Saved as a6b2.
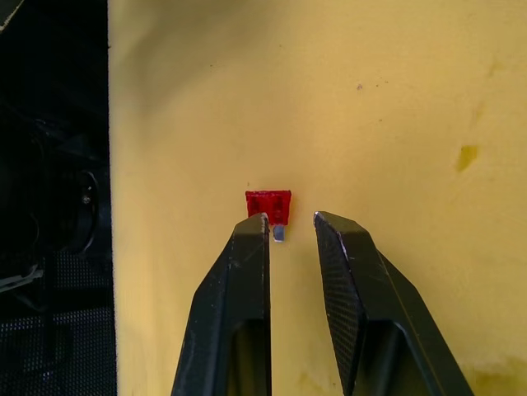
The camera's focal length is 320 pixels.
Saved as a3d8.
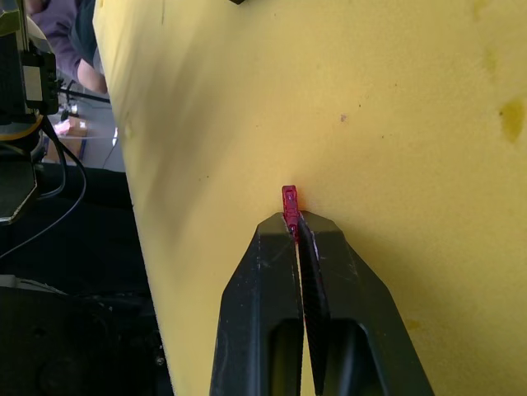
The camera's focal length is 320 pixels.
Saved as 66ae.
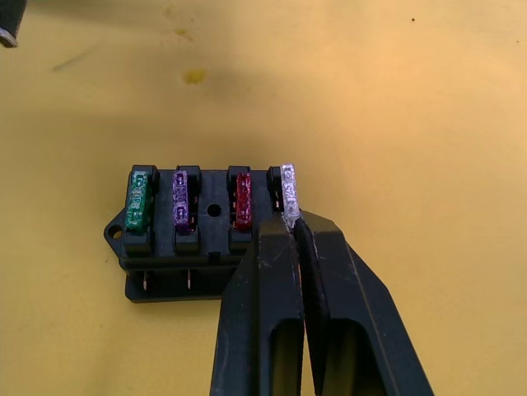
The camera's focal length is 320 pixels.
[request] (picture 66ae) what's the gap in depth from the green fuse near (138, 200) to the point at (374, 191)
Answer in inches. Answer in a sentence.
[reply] Behind the green fuse near (138, 200), at a greater camera distance, sits the point at (374, 191), by 1.8 inches.
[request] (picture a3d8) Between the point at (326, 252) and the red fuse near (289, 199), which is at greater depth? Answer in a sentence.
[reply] Between the point at (326, 252) and the red fuse near (289, 199), the one lying at greater depth is the red fuse near (289, 199).
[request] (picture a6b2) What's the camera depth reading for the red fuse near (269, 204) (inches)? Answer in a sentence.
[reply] The red fuse near (269, 204) has a depth from the camera of 4.8 inches.
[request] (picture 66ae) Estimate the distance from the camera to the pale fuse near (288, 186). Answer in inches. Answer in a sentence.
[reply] The distance from the camera to the pale fuse near (288, 186) is 4.3 inches.
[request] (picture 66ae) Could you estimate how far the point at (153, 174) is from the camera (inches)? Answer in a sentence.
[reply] Relative to the camera, the point at (153, 174) sits at a depth of 4.5 inches.
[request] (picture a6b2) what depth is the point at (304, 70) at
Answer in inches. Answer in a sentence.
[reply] The point at (304, 70) appears at a camera distance of 4.9 inches.
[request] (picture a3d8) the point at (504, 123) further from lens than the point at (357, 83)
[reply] No.
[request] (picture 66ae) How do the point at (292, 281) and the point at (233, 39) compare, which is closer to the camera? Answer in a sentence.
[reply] The point at (292, 281) and the point at (233, 39) differ in depth, and the closer of them is the point at (292, 281).
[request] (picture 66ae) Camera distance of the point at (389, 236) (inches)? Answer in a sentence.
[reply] From the look of it, the point at (389, 236) is 5.6 inches from the camera.
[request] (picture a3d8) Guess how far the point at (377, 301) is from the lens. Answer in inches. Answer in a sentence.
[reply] Measured from the camera, the point at (377, 301) is 2.6 inches away.
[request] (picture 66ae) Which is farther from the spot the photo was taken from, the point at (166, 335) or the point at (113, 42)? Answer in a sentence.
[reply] Of the point at (166, 335) and the point at (113, 42), the one with the larger depth is the point at (113, 42).
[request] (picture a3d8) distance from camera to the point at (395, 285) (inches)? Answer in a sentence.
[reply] The point at (395, 285) sits 3.1 inches from the camera.
